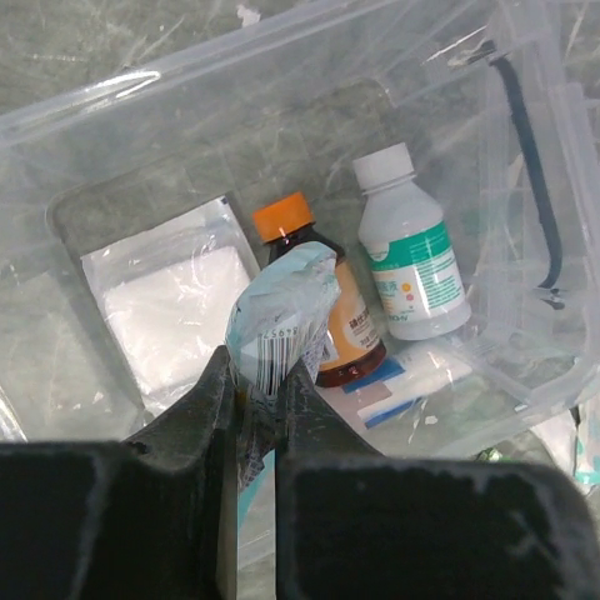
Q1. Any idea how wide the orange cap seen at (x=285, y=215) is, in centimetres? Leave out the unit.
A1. 1.5

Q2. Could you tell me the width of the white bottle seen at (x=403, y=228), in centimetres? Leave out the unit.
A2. 4.0

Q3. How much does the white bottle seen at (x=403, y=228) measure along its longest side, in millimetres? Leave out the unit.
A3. 99

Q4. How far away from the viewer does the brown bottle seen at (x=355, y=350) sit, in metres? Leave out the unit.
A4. 0.249

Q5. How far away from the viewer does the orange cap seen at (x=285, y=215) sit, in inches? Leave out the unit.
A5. 9.4

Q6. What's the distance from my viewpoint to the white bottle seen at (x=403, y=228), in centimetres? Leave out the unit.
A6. 24.4

